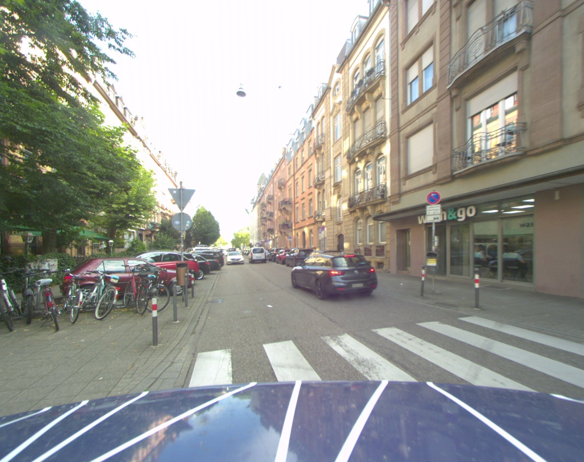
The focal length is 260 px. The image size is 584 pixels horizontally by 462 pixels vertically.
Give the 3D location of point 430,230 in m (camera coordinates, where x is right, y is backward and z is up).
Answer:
(6.37, -11.55, 0.01)

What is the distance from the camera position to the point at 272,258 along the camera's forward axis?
102 feet

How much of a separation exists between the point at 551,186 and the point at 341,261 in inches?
215

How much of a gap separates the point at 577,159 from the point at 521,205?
2551 millimetres

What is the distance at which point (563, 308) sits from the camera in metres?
5.94

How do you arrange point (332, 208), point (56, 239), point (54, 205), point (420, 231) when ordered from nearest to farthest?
point (54, 205) → point (420, 231) → point (56, 239) → point (332, 208)

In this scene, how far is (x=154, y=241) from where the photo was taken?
35.1 meters

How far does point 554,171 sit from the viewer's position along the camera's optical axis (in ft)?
23.3

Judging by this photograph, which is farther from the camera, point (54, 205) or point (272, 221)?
point (272, 221)

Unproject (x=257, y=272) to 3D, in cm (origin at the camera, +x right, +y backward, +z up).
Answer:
(-256, -1900, -313)

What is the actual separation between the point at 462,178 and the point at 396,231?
4563 mm

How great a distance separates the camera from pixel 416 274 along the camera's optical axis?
12040mm

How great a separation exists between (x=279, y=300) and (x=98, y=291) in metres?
4.99

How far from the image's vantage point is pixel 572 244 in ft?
21.2

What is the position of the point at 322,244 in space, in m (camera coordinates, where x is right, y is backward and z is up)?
(3.20, -26.36, -1.44)

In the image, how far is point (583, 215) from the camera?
628 centimetres

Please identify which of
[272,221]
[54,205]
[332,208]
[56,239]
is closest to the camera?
[54,205]

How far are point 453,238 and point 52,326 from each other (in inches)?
567

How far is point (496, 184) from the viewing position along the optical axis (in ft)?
28.4

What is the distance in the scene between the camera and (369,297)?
690cm

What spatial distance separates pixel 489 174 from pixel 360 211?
28.8 feet

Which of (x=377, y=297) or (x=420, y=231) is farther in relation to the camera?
(x=420, y=231)

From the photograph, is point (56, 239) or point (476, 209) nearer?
point (476, 209)
